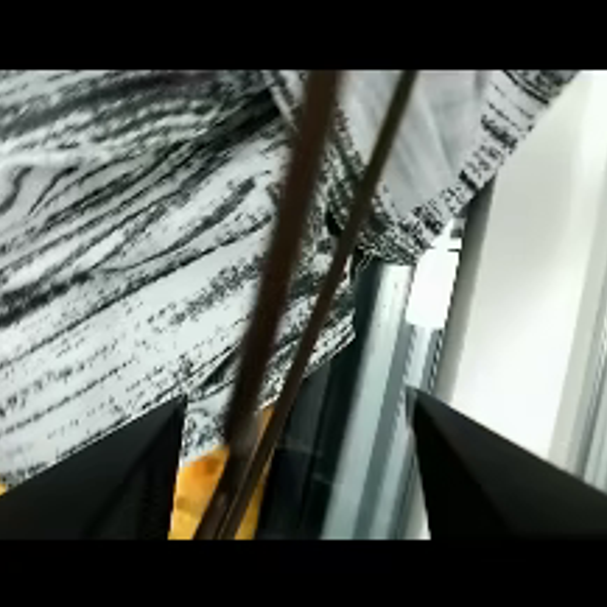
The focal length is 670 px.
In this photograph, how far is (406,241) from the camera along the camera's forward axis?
289mm

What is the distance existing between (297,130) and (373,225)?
5.8 cm

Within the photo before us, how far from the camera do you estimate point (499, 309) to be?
1.041 ft

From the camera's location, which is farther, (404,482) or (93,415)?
(404,482)

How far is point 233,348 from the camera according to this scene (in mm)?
231

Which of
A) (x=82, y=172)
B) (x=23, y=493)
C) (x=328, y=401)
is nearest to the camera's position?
(x=23, y=493)

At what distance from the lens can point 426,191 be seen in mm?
259

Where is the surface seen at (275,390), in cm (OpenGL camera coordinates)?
(-1.1, -3.3, -25.3)

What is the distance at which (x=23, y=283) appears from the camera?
0.196 metres

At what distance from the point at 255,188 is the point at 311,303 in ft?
0.197

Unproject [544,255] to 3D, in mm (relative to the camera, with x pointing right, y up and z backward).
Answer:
(114, 23, -324)

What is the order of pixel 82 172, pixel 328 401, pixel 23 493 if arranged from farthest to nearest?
pixel 328 401 → pixel 82 172 → pixel 23 493

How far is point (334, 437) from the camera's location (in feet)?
0.955

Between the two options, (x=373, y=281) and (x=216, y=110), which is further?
(x=373, y=281)

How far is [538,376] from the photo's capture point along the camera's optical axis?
32.8 cm

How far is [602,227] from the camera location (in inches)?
13.21

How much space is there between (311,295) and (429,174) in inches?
2.49

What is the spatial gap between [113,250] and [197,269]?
0.098 ft

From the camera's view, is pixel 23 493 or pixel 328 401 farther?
pixel 328 401

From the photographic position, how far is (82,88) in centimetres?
19.0

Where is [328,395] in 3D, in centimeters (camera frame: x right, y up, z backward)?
(1.1, -4.0, -28.9)

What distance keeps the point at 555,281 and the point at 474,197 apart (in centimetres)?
6.0

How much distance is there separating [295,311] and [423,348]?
0.077 m
